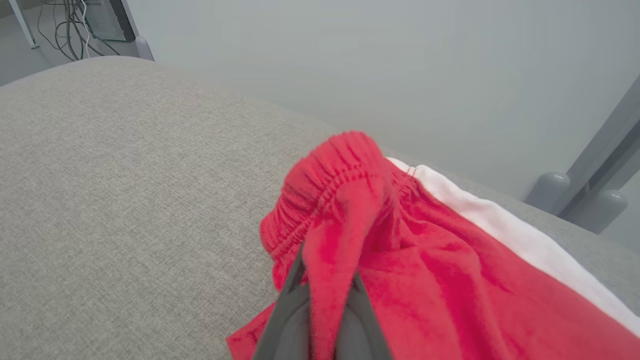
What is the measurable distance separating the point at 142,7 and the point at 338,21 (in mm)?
521

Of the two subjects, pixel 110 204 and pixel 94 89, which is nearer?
pixel 110 204

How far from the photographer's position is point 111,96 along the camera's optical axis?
317 mm

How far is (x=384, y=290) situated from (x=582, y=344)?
0.09 meters

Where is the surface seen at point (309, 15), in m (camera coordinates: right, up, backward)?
(-0.018, 0.264, -0.498)

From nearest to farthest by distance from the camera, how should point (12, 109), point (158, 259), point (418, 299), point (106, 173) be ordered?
point (418, 299) < point (158, 259) < point (106, 173) < point (12, 109)

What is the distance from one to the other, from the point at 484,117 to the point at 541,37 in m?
0.12

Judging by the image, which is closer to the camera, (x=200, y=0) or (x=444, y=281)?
(x=444, y=281)

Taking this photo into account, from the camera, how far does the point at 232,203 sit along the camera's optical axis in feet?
0.69

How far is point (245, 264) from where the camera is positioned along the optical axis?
0.17m

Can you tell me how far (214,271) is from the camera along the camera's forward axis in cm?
16.8

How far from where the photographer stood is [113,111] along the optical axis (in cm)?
29.4

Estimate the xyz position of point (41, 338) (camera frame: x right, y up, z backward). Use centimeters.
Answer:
(-13.2, -7.5, -13.6)

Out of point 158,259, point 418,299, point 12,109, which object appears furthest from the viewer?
point 12,109

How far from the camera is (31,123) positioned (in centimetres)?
27.1

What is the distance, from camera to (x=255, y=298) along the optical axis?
158 millimetres

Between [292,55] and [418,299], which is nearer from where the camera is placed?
[418,299]

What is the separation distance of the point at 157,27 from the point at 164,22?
0.127 ft

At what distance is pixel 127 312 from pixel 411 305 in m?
0.14

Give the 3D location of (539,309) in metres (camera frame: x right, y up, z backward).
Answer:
(0.102, -0.060, -0.138)

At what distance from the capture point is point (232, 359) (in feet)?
0.44

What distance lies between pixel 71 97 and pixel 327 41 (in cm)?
36.1

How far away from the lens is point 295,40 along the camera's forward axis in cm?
54.0
